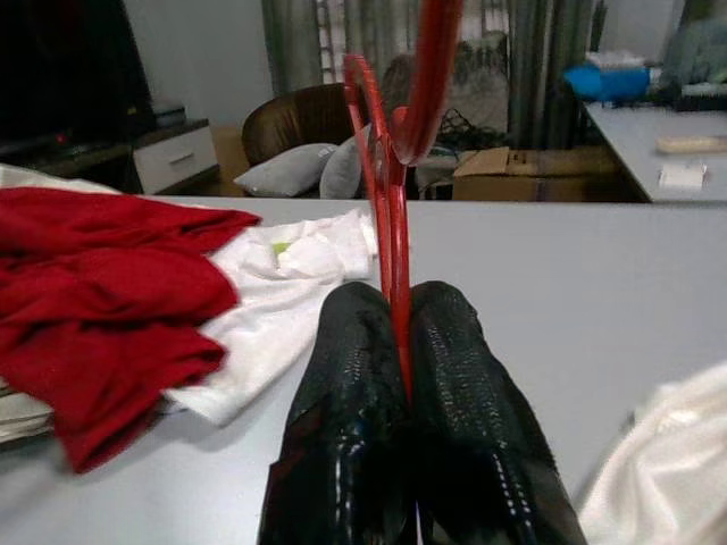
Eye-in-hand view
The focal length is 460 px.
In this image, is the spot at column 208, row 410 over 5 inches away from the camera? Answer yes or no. Yes.
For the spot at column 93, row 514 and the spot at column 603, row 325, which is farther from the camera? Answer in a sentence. Comparing how far the spot at column 93, row 514 and the spot at column 603, row 325 are from the camera, the farther is the spot at column 603, row 325.
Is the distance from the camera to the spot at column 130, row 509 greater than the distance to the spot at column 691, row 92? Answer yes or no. No.
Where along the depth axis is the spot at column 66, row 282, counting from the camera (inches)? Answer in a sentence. The depth of the spot at column 66, row 282 is 12.5 inches.
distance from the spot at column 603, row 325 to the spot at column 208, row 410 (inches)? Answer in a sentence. The distance separating the spot at column 603, row 325 and the spot at column 208, row 410 is roughly 12.0 inches.
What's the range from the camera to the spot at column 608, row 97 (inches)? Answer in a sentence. In this image, the depth of the spot at column 608, row 97 is roughly 47.2 inches.
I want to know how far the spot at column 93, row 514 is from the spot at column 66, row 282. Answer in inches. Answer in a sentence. The distance of the spot at column 93, row 514 from the spot at column 66, row 282 is about 6.0 inches.
